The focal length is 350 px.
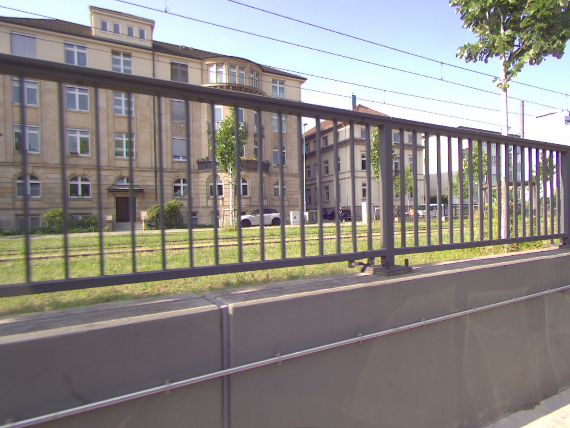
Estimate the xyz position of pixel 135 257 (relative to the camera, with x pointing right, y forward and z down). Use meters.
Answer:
(-2.53, 6.14, 0.71)

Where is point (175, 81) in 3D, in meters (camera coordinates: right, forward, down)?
(-0.50, 1.67, -0.59)

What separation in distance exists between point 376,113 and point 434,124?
557 millimetres

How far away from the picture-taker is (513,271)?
265 cm

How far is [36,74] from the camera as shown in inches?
56.3

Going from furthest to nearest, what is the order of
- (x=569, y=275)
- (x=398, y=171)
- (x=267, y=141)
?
(x=267, y=141), (x=569, y=275), (x=398, y=171)

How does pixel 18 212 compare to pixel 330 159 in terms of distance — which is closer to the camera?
pixel 18 212

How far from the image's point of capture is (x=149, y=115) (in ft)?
5.33

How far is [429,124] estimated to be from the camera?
2463mm

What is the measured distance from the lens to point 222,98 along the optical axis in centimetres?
181

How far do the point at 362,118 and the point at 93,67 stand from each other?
1.48 metres

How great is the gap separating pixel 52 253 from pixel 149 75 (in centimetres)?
764

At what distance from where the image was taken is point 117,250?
798 centimetres

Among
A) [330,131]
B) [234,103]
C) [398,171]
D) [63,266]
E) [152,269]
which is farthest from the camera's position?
[63,266]

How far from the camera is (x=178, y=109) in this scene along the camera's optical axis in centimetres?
171

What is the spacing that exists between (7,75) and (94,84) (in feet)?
1.03

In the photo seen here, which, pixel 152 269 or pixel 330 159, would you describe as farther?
pixel 152 269

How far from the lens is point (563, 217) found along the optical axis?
3445 mm

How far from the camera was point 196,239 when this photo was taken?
34.8 feet

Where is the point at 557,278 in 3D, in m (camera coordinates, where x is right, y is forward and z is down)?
(2.43, 2.97, 0.55)

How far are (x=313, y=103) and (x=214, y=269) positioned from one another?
296cm

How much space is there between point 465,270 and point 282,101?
1686 mm

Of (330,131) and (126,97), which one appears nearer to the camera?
(126,97)
